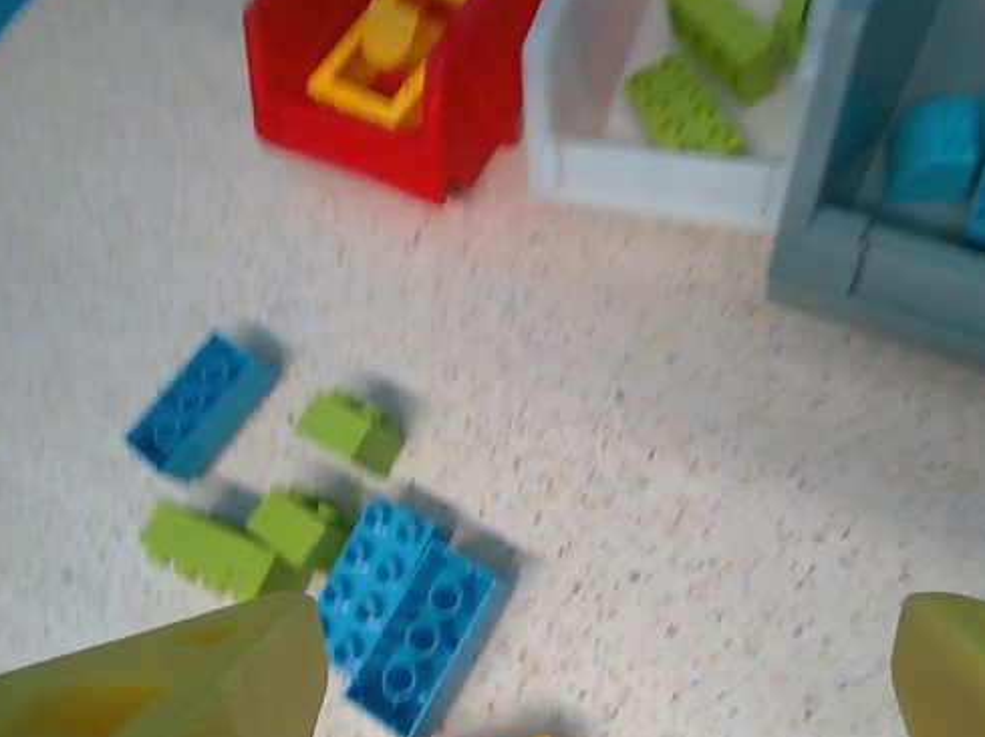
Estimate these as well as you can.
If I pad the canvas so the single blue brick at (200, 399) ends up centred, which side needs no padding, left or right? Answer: right
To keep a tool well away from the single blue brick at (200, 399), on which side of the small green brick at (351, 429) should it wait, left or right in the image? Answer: right
